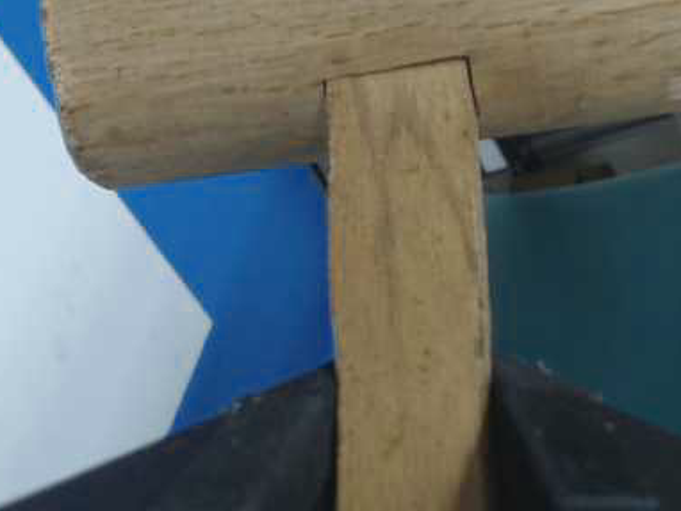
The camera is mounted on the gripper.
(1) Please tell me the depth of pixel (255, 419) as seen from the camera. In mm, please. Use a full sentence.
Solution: In this image, the depth of pixel (255, 419) is roughly 108 mm.
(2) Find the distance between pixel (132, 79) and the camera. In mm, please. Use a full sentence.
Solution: The estimated depth of pixel (132, 79) from the camera is 149 mm.
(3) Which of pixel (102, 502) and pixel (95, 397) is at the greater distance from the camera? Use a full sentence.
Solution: Of pixel (102, 502) and pixel (95, 397), the camera is farther from pixel (95, 397).
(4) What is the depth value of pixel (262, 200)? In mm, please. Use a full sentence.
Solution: From the lens, pixel (262, 200) is about 569 mm away.
